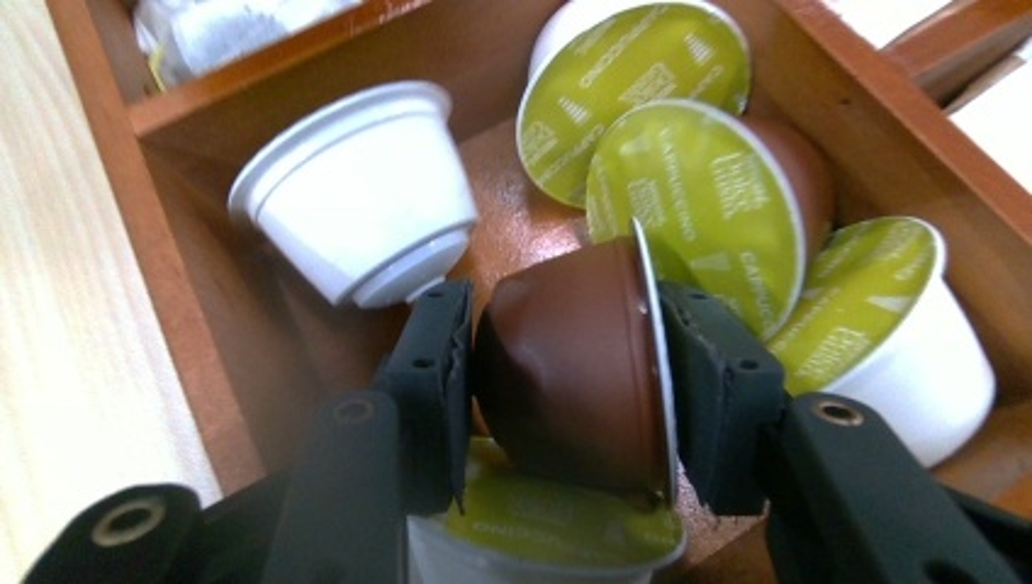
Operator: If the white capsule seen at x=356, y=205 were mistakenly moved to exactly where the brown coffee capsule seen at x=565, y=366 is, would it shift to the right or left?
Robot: Right.
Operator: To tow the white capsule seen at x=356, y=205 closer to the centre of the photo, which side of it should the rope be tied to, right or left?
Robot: Right.
